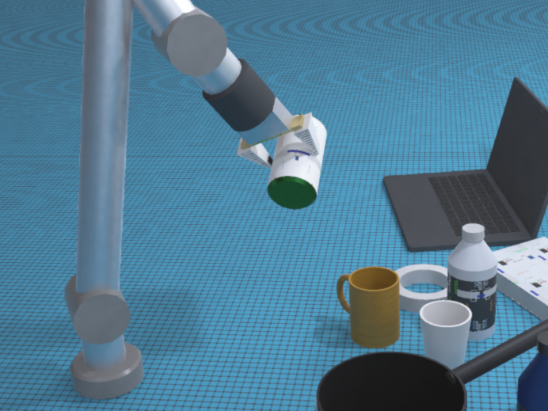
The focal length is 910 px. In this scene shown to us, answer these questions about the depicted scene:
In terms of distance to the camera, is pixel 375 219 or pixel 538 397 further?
pixel 375 219

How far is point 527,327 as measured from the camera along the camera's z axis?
130.4 centimetres

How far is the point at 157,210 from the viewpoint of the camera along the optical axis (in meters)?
1.767

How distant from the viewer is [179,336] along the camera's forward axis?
4.414 ft

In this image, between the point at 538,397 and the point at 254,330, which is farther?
the point at 254,330

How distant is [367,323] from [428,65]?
145.0 centimetres

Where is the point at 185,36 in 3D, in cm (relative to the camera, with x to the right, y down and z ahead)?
(-10.2, -19.5, 104.9)

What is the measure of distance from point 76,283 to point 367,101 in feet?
4.191

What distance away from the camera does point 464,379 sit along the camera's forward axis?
1054 millimetres

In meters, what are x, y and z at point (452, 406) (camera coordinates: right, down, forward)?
(0.211, 0.237, 1.069)

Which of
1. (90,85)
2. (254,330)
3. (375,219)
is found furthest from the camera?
(375,219)

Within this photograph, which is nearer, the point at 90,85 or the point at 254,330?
the point at 90,85

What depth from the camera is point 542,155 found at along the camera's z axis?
1.543 meters

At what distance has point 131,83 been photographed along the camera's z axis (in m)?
2.587

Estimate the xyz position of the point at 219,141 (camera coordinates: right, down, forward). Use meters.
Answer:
(-0.125, -0.148, 2.102)

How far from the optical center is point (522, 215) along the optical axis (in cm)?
158.9

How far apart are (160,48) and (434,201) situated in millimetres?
768

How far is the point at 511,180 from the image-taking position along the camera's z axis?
1666 millimetres

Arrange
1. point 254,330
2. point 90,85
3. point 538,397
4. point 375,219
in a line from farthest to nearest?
point 375,219, point 254,330, point 90,85, point 538,397

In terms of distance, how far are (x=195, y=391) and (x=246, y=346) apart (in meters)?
0.121

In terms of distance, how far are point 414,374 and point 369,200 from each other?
2.217 ft

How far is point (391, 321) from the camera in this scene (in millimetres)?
1270

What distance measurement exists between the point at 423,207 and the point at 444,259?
0.612ft
